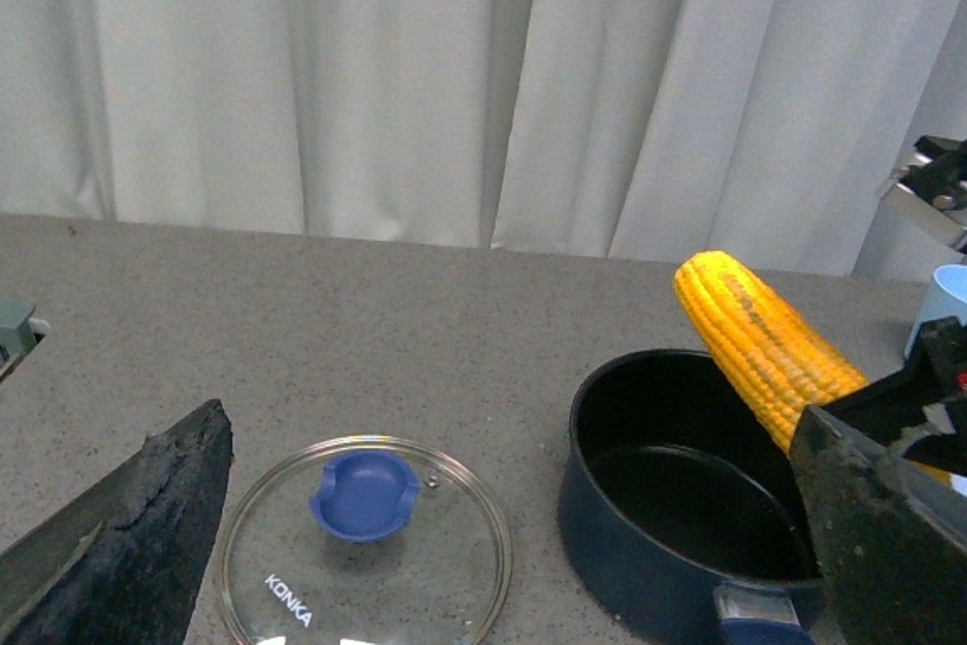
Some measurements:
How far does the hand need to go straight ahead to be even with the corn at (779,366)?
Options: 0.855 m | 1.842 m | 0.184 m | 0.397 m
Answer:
0.184 m
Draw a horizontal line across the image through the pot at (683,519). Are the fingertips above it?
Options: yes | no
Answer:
yes
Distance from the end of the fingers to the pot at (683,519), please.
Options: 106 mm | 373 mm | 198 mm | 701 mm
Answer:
373 mm
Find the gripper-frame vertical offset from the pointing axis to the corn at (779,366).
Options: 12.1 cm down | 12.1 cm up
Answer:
12.1 cm down
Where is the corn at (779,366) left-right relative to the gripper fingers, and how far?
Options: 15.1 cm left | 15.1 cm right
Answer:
15.1 cm right
